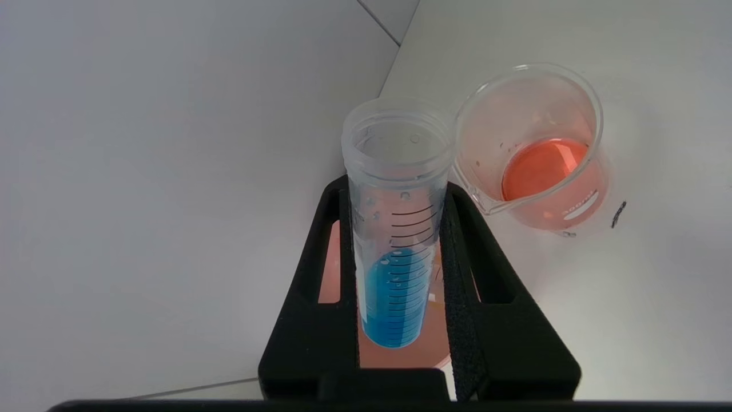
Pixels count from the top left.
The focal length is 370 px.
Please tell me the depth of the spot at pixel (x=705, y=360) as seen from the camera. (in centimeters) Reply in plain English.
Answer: In this image, the depth of the spot at pixel (x=705, y=360) is roughly 21.4 centimeters.
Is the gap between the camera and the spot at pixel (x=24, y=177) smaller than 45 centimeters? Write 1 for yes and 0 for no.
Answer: 1
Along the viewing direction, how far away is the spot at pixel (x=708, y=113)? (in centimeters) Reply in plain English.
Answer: The spot at pixel (x=708, y=113) lies at roughly 23.9 centimeters from the camera.
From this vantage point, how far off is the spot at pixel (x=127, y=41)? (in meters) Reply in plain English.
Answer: Relative to the camera, the spot at pixel (x=127, y=41) sits at a depth of 0.227 meters.
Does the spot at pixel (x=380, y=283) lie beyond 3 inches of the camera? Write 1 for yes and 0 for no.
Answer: 1
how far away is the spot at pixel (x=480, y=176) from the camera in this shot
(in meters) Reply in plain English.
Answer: Seen from the camera, the spot at pixel (x=480, y=176) lies at a depth of 0.255 meters.
